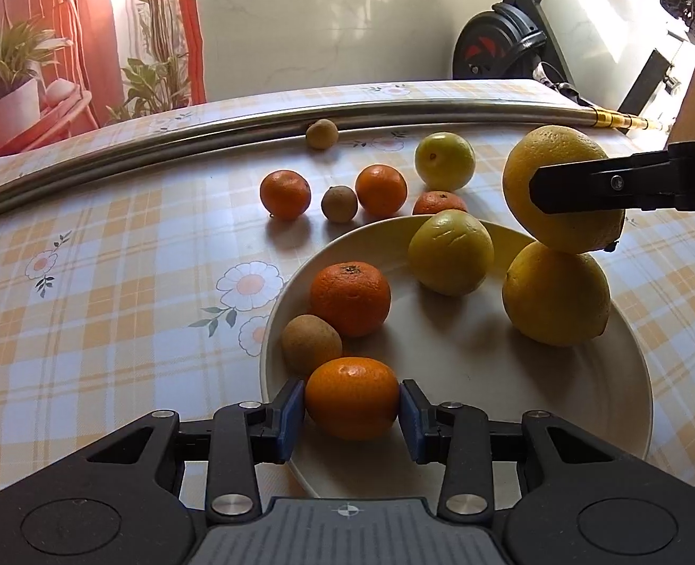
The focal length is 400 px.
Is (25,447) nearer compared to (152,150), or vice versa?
(25,447)

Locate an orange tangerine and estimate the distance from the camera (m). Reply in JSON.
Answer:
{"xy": [351, 394], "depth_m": 0.133}

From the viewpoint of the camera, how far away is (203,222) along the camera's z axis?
0.271 meters

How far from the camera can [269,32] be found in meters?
1.158

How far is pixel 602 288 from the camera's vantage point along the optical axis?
0.169 m

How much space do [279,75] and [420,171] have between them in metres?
1.225

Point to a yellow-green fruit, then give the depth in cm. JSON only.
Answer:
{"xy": [451, 252], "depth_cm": 20.0}

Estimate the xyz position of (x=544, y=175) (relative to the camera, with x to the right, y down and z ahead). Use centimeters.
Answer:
(7.8, -4.3, 13.9)

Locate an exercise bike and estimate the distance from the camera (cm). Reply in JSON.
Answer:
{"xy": [510, 40], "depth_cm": 101.7}

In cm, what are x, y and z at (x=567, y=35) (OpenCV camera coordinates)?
(77.6, -88.5, 105.1)

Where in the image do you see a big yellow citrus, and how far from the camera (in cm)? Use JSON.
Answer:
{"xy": [556, 295], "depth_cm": 17.3}

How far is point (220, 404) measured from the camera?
0.581 feet

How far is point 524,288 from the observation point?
0.606 feet

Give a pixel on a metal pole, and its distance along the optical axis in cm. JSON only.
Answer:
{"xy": [252, 121], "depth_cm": 33.5}

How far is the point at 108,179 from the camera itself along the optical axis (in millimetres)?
313

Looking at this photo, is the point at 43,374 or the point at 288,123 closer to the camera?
the point at 43,374

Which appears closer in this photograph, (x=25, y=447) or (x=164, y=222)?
(x=25, y=447)

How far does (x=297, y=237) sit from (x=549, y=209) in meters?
0.164

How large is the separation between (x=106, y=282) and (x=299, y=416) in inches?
7.09

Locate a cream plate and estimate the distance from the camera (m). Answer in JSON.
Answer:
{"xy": [468, 386], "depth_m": 0.184}

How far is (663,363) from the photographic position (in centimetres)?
19.5

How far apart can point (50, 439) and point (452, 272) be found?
0.232 meters

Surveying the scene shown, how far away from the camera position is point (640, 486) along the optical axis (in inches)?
2.05
